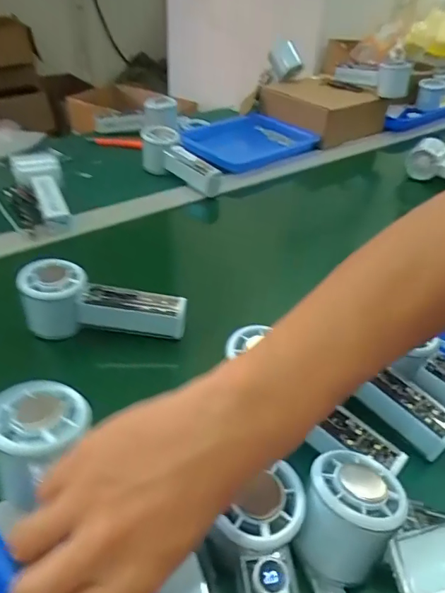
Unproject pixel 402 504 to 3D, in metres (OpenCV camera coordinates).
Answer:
(0.106, 0.123, 0.272)

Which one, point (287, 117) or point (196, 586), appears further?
point (287, 117)

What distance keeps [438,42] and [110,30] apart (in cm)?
167.8

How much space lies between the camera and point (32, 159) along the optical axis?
60.6 centimetres

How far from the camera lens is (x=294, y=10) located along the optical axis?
111.2 centimetres

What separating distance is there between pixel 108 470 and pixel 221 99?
1896mm

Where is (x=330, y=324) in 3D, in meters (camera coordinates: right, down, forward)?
(0.052, 0.013, 0.219)

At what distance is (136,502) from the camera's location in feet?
0.620

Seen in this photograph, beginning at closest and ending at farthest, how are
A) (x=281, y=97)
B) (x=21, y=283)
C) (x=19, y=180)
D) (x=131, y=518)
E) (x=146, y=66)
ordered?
(x=131, y=518) → (x=21, y=283) → (x=19, y=180) → (x=281, y=97) → (x=146, y=66)

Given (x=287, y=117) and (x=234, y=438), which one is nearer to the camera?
(x=234, y=438)

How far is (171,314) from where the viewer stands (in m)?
0.436

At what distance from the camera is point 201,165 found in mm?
663

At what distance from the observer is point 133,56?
2.363 metres

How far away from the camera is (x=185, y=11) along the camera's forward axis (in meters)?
1.374

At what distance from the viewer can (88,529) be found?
18.9 cm

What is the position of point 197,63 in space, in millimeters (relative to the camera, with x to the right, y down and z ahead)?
(-89, -831, 1641)

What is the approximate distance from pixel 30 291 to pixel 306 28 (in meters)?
1.113

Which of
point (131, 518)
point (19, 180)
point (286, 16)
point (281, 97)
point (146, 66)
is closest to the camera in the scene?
point (131, 518)

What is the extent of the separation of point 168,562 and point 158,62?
2.620 m

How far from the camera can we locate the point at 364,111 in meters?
0.871

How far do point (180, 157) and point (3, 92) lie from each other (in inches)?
61.59

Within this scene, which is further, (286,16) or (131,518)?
(286,16)
